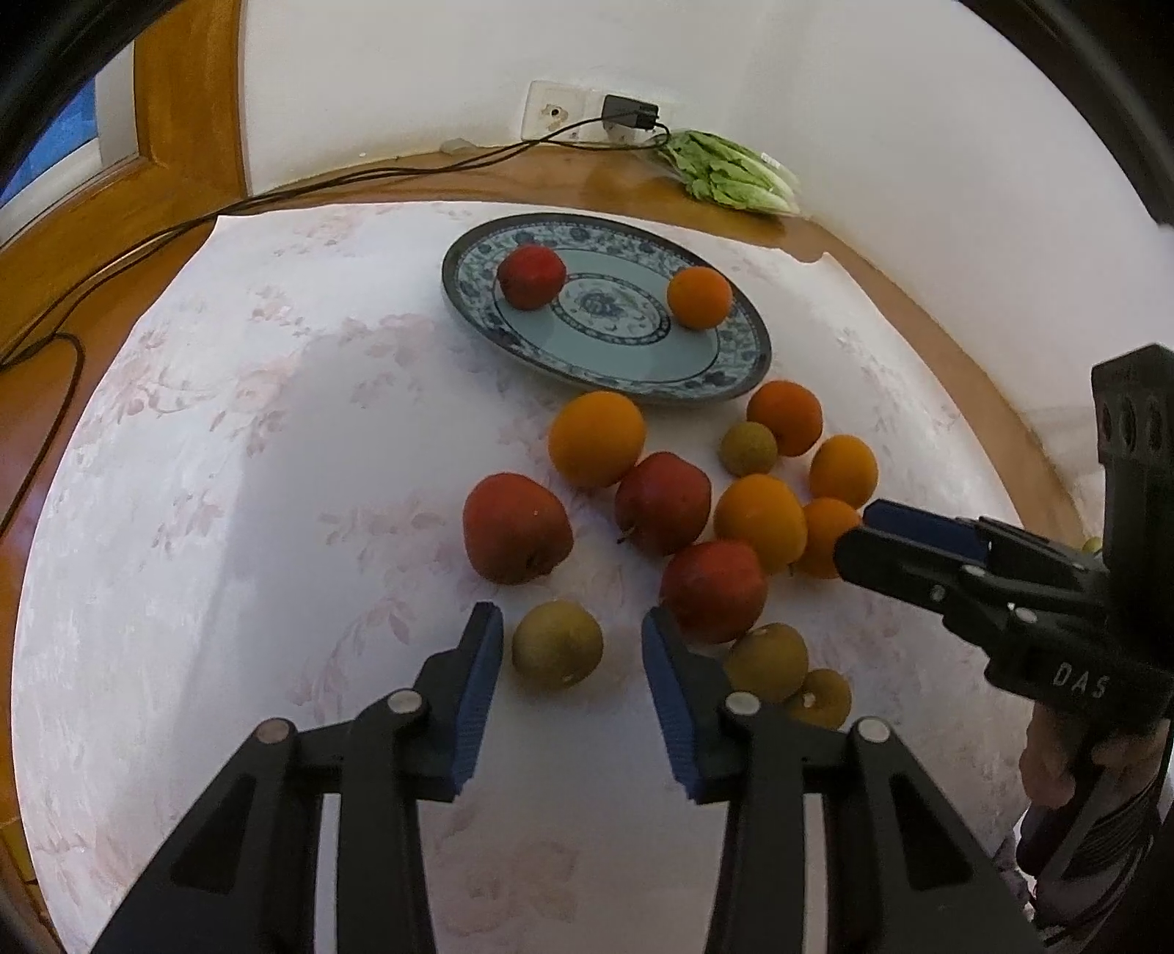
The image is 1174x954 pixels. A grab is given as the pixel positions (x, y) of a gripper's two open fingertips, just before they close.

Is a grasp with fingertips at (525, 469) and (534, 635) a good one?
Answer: Yes

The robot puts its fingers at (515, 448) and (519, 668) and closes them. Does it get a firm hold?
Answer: Yes

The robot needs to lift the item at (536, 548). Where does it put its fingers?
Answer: [[430, 522], [600, 565]]

